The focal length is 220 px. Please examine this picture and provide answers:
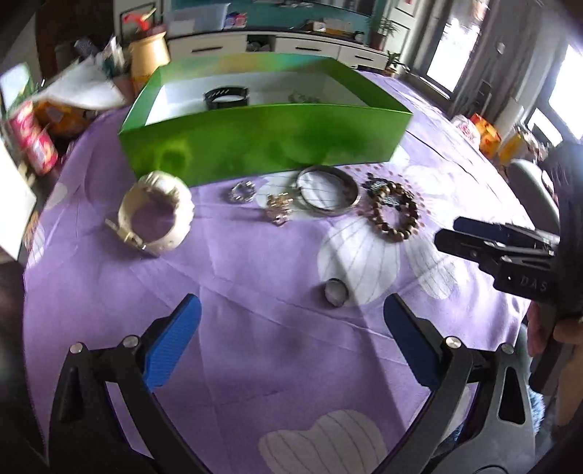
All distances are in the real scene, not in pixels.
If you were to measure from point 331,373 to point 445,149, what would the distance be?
1.328 feet

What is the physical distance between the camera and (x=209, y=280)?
146 mm

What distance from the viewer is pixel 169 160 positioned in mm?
154

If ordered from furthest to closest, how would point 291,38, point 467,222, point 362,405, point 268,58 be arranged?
1. point 291,38
2. point 268,58
3. point 467,222
4. point 362,405

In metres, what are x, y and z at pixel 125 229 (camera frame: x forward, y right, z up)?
(0.136, -0.126, 0.002)

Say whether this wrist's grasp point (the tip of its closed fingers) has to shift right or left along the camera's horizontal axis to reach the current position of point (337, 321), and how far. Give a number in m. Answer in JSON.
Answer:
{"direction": "right", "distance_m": 0.032}

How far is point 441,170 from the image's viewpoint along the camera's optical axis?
0.896 ft

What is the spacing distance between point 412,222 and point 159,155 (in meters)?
0.23

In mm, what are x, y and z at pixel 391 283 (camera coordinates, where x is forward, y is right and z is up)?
(164, 81, -42)

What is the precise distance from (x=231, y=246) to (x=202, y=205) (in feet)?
0.16

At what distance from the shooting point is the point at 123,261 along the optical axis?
14.0 centimetres

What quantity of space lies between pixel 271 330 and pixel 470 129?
1.35m

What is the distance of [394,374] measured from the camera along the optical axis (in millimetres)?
123

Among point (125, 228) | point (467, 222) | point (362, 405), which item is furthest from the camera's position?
point (467, 222)

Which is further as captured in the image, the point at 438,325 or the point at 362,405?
the point at 438,325

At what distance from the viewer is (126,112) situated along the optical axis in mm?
259

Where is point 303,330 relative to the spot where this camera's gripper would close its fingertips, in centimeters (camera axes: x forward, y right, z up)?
(0.7, 0.8, -3.0)

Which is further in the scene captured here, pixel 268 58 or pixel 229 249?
pixel 268 58

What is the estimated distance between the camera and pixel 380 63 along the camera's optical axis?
5.586 ft

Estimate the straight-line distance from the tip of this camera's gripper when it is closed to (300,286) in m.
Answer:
0.02

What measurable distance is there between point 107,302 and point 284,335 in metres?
0.14

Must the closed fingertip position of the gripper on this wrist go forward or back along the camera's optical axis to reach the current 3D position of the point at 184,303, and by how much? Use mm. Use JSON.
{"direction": "back", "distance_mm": 36}

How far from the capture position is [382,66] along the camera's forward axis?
174.0cm

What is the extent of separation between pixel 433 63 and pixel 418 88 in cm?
53.2

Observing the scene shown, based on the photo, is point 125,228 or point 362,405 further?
point 125,228

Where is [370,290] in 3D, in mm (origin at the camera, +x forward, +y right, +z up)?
(159, 60, -45)

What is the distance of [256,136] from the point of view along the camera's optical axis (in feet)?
0.55
